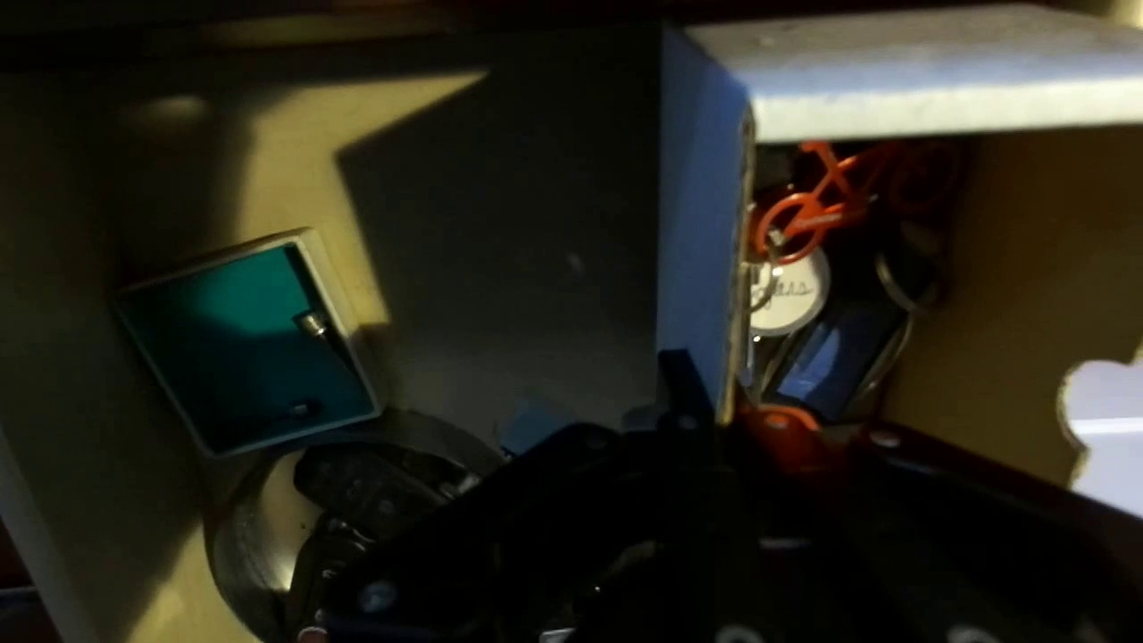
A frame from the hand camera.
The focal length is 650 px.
Camera-to-teal-lined little box range?
1) 37.4 cm
2) 24.0 cm
2
Camera-to-round metal dish range?
1) 18.7 cm
2) 27.2 cm
2
Camera-to-red bicycle tag range?
1) 19.8 cm
2) 34.2 cm
1
